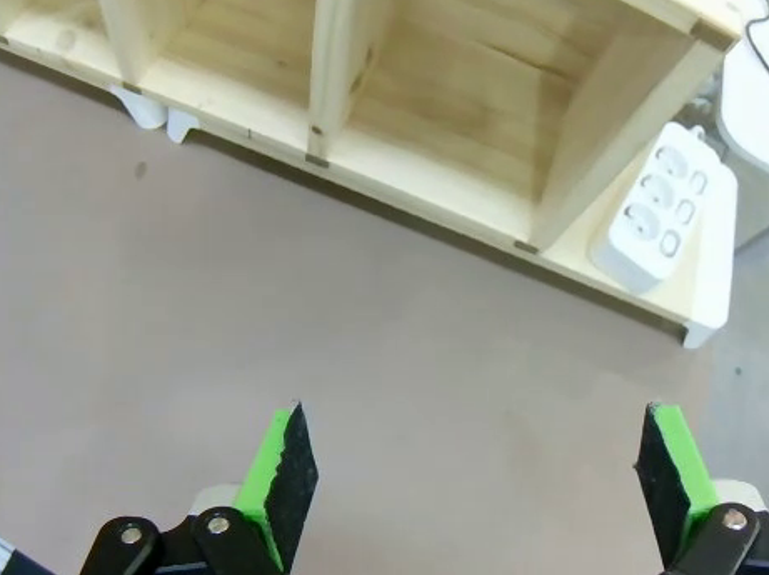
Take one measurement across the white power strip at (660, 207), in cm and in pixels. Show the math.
Physical span ~ 7.0 cm
Endpoints: (629, 188), (693, 228)
Apparent span = sqrt((693 - 629)**2 + (228 - 188)**2) = 75 px
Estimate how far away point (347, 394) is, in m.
0.484
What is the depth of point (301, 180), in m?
0.546
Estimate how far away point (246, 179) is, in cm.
53.3
